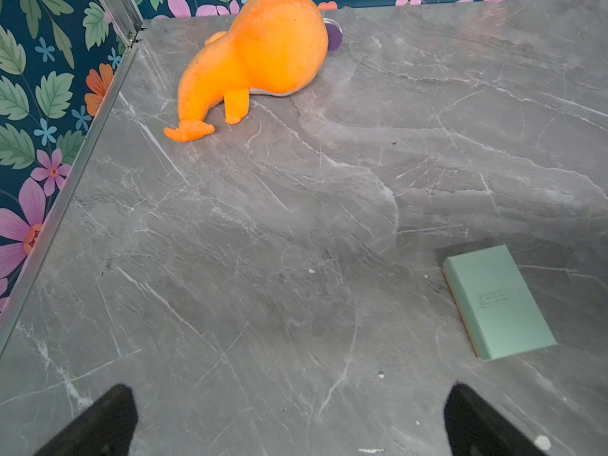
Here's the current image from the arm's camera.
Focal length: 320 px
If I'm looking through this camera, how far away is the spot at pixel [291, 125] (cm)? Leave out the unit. 39.7
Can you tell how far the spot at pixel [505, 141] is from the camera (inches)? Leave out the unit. 14.2
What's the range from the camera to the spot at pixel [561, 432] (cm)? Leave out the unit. 25.0
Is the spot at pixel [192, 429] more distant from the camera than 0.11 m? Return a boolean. True
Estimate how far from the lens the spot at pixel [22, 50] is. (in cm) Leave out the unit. 38.2
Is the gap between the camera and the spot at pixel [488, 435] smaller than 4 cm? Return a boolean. False
